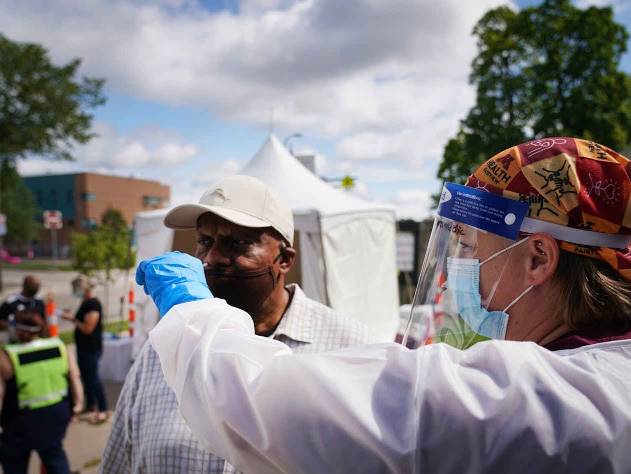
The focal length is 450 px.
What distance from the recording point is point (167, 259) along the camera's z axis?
1.28 metres

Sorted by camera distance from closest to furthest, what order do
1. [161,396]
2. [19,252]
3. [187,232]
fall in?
1. [161,396]
2. [187,232]
3. [19,252]

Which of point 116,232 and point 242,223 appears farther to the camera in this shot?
point 116,232

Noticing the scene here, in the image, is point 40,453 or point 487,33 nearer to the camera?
point 40,453

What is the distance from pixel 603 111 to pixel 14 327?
1995 cm

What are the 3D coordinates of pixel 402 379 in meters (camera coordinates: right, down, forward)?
(0.15, 0.24, 0.76)

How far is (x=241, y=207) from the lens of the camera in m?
1.84

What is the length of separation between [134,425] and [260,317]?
0.63 metres

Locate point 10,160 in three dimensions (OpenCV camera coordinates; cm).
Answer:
(-1601, -403, 2343)

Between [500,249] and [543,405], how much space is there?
1.48 ft

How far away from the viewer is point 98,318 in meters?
5.52

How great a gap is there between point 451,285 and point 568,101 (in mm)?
19360

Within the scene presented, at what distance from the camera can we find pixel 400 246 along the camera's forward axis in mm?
13308

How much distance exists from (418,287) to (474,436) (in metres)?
0.64

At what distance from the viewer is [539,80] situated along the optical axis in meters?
17.7

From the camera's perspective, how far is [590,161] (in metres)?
0.99

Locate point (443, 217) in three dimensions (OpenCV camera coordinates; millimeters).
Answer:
(351, -53, 1220)

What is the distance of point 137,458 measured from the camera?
1.63 m

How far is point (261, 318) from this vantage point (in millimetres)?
1953

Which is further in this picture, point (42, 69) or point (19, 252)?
point (19, 252)

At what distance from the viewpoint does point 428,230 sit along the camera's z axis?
47.7ft

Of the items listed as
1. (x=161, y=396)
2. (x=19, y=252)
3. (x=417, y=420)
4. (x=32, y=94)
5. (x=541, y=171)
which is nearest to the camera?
(x=417, y=420)

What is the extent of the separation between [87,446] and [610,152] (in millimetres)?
5602
